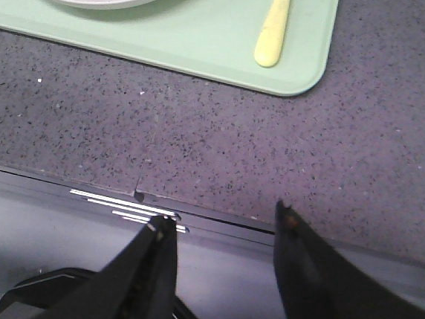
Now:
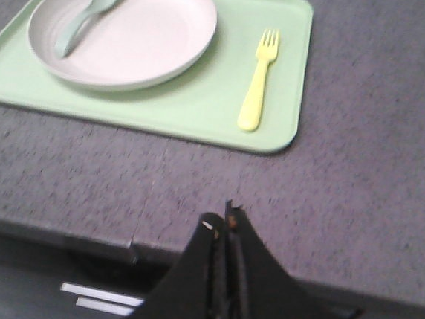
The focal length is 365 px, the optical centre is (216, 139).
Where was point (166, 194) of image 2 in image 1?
[169, 141]
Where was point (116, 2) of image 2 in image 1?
out of view
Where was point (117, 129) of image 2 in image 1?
[111, 57]
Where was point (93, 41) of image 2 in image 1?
out of view
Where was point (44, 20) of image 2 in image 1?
out of view
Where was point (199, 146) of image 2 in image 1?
[207, 83]
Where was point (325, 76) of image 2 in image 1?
out of view
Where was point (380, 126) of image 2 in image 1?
[423, 61]
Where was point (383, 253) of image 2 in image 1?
[405, 216]
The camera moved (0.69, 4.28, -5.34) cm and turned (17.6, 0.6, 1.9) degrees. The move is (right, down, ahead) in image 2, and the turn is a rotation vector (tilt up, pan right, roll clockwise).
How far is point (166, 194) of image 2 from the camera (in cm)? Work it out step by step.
Same point in image 1: (169, 141)
Lens distortion: small
Corrected for the turn = (169, 141) rotated by (-17.6, -0.6, -1.9) degrees = (165, 259)
Shift in y = 259 - 194 = 65 px
Pixels from centre = 259 - 139 = 120 px
Depth = (focal length * move down - pixels from centre * move ahead) / shift = (365 * 4.28 - 120 * (-5.34)) / 65 = (1562.2 - (-640.8)) / 65 = 2203 / 65 = 33.9 cm
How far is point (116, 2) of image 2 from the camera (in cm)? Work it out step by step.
Same point in image 1: out of view, so can't triangulate
Depth by eye ~ 50.8 cm
